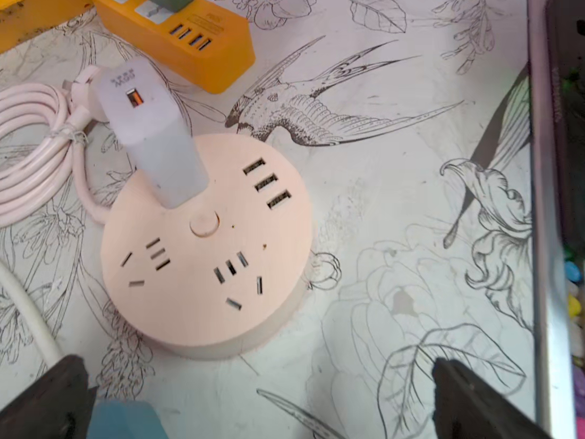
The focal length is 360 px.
Which of the round pink socket or the orange power strip is the shorter distance from the camera?
That would be the round pink socket.
Would you say the white plug is wider than 1.2 cm? (yes/no)
Yes.
Is the white plug or is the patterned table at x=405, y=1 the farther one from the camera?
Farther: the patterned table
